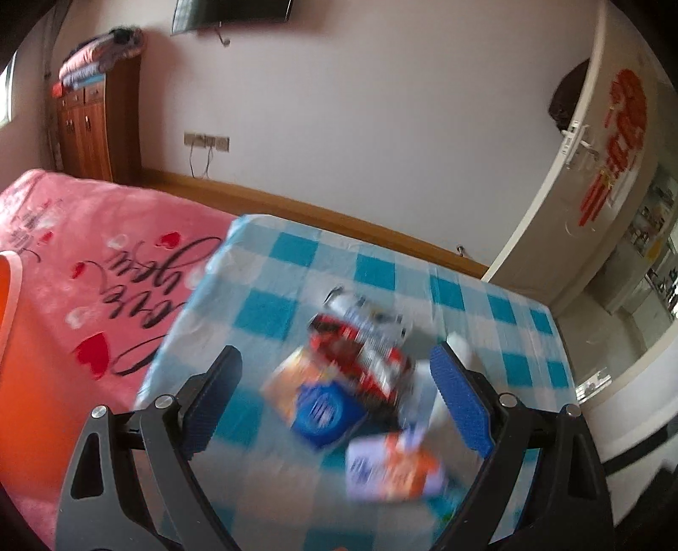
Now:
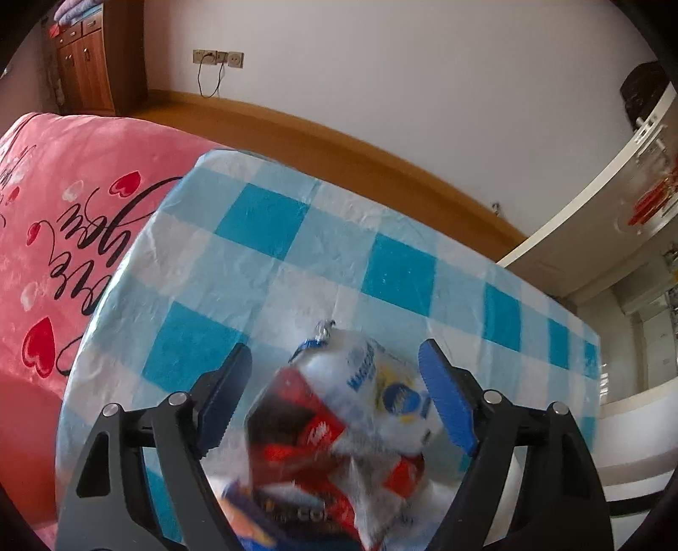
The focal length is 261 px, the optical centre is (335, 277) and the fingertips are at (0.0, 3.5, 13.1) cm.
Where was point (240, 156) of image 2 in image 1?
[271, 216]
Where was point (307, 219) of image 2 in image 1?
[319, 249]
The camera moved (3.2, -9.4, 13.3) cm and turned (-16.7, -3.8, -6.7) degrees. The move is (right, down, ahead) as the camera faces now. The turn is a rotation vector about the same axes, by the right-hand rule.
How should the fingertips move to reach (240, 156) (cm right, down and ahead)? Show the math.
Match in image 1: (271, 216)
Lens distortion: too large to triangulate
Depth by eye ~ 20.4 cm
Right of the camera ~ -8.5 cm
Down from the camera ~ -10.8 cm
From the fingertips = (right, down, depth) - fingertips = (-8.5, -10.8, 20.4) - (0.0, 3.5, 13.1) = (-8.5, -14.3, 7.3) cm
Between the fingers? no
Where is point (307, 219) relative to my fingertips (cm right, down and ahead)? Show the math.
Match in image 1: (319, 249)
Lens distortion: small
Without the rotation = (319, 249) rotated by (16.7, 3.8, 6.7) degrees = (344, 167)
Disparity in y = 167 - 219 = -52 px
Pixels from centre = 167 - 277 = -110 px
Depth = (focal length * move down - pixels from centre * move ahead) / disparity = (261 * (-9.4) - (-110) * 13.3) / (-52) = (-2453.4 - (-1463)) / (-52) = -990.4 / (-52) = 19.0 cm
Right of the camera = (x - centre x) * depth / focal length = (307 - 335) * 19.0 / 261 = -2.0 cm
Down from the camera = (y - centre y) * depth / focal length = (219 - 277) * 19.0 / 261 = -4.2 cm
From the fingertips = (right, down, depth) - fingertips = (-2.0, -4.2, 19.0) - (0.0, 3.5, 13.1) = (-2.0, -7.7, 5.9) cm
Between the fingers? no
